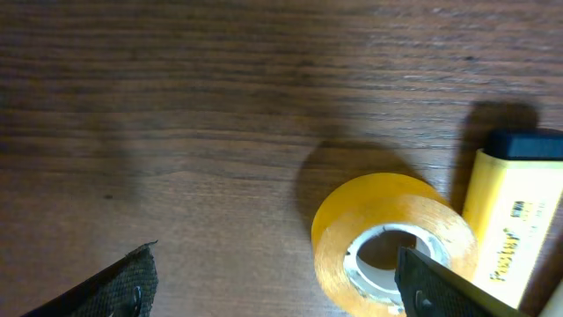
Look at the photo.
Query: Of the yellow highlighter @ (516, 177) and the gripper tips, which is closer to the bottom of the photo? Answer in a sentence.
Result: The gripper tips are nearer the bottom of the photo than the yellow highlighter @ (516, 177).
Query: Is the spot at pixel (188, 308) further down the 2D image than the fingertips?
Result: Yes.
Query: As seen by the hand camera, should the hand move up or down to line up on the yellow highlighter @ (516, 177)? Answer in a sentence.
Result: Go up to aim at the yellow highlighter.
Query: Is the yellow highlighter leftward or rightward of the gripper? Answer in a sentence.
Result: For the yellow highlighter, it's right.
